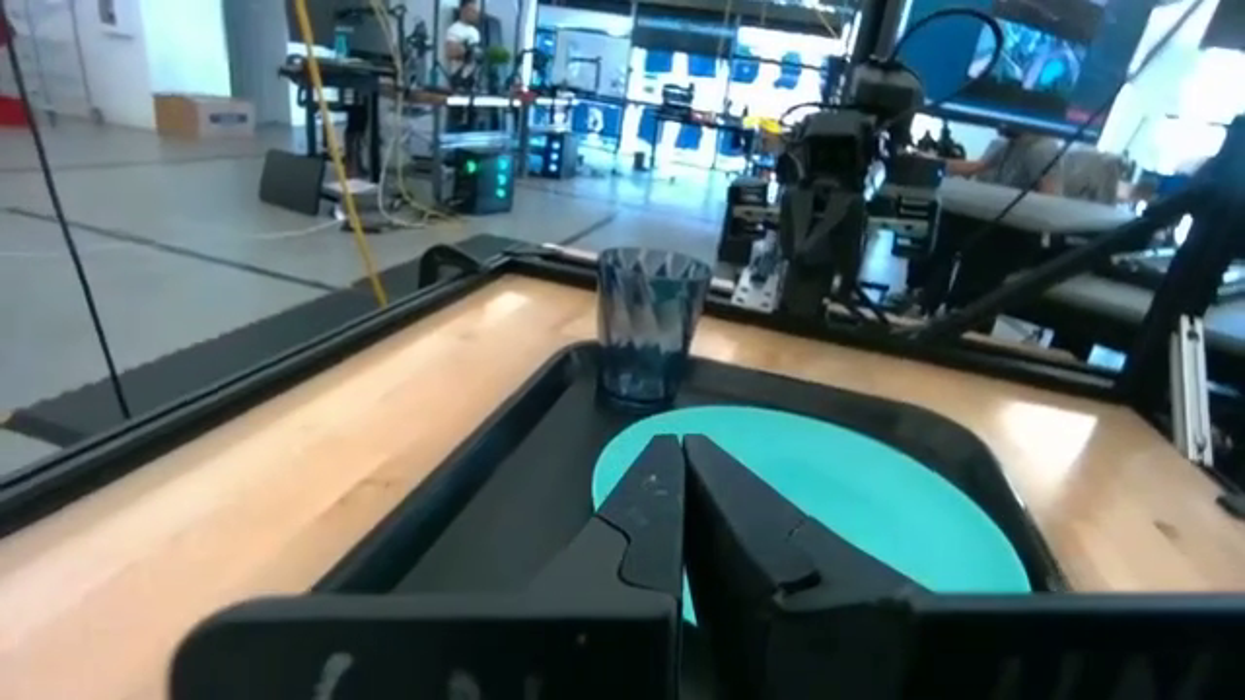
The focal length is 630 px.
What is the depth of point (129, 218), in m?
3.625
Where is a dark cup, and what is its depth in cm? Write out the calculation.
Location: (650, 280)
Edges: (600, 328), (695, 328)
Apparent span = 695 - 600 = 95 px
Physical span ≈ 7.5 cm
Depth = focal length · physical span / apparent span = 630 · 7.5 / 95 = 49.7 cm
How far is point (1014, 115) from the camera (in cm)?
117.6
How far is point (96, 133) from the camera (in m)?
5.271
